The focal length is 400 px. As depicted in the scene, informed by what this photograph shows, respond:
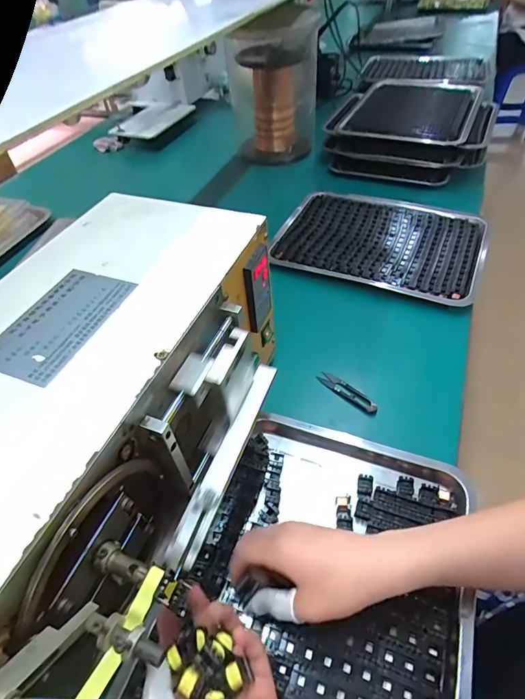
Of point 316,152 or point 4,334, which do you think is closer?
point 4,334

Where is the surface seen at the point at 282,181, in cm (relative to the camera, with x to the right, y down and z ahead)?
(5.7, -47.0, 111.7)

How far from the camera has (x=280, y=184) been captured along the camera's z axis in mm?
1129

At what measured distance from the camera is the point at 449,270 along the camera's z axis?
0.701m

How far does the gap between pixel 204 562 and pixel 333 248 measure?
0.580 meters

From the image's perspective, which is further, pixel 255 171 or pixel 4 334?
pixel 255 171

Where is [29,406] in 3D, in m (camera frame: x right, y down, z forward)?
(-0.172, 0.042, 0.294)

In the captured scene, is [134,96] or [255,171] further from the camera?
[134,96]

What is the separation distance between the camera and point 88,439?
27.1cm

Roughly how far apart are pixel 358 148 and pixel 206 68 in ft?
2.449

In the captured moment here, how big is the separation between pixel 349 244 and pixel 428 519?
0.521m

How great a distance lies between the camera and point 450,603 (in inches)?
15.39

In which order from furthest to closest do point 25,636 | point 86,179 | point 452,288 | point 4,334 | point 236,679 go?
point 86,179, point 452,288, point 4,334, point 236,679, point 25,636

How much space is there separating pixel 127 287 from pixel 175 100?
122.2 cm

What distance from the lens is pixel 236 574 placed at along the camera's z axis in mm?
364

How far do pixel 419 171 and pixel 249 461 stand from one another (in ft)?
2.553

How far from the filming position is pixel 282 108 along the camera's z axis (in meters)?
1.024

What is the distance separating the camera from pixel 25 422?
285mm

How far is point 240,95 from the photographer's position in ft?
3.403

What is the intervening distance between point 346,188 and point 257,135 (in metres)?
0.298

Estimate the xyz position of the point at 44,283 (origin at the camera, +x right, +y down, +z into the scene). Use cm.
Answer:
(-21.6, -6.5, 39.5)

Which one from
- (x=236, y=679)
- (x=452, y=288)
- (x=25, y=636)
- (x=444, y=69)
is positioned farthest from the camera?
(x=444, y=69)

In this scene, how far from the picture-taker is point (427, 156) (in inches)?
34.13
